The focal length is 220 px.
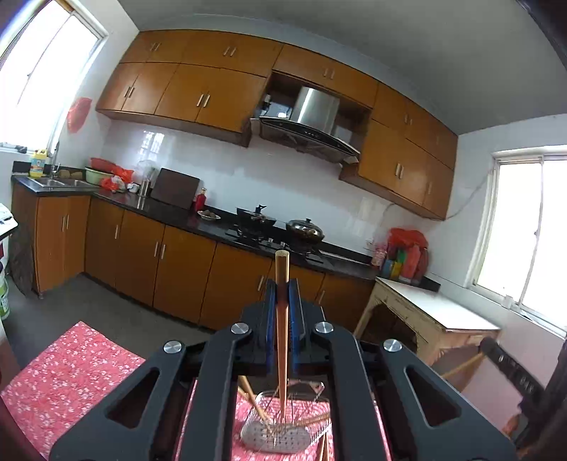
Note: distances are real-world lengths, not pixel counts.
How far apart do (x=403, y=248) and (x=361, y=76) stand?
1.658 meters

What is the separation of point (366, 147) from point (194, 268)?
5.163 ft

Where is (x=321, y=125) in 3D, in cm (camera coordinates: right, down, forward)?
(30.4, -83.7, 158.0)

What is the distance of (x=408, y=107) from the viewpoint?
156.5 cm

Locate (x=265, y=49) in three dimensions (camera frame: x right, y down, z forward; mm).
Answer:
(-147, -1521, 1375)

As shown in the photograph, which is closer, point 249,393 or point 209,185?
point 249,393

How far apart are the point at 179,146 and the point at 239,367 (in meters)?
2.137

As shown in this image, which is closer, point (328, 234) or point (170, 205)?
point (170, 205)

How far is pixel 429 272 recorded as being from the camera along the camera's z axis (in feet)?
5.927

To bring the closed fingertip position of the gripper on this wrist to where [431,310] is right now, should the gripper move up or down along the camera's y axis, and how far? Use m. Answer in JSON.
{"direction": "down", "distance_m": 0.403}

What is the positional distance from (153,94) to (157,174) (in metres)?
0.754

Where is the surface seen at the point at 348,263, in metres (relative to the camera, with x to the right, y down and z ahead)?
(0.579, 0.290, 1.863)

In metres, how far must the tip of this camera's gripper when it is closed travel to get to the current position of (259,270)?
1.311

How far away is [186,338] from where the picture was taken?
129.2 cm

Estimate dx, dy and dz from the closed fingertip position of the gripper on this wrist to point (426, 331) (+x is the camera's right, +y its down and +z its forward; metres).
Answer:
(0.711, 0.462, 0.694)

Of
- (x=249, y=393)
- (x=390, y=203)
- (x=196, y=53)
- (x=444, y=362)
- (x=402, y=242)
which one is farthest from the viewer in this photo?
(x=390, y=203)

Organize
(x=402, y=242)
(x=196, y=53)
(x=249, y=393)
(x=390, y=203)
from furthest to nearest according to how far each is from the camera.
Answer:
1. (x=390, y=203)
2. (x=402, y=242)
3. (x=196, y=53)
4. (x=249, y=393)

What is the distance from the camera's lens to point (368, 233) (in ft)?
6.776

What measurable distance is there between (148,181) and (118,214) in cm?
56.2

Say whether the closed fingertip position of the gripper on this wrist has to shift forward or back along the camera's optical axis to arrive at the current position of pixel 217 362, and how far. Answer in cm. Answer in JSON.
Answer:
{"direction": "back", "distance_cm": 7.0}

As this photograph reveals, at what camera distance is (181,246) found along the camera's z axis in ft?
4.378

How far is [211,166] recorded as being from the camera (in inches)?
72.43

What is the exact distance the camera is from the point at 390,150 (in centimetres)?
160.0

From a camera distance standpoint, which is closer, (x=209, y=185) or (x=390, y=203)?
(x=209, y=185)

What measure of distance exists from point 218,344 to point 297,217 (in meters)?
1.914

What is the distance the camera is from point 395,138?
1592 millimetres

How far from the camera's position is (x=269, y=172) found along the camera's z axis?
6.232 feet
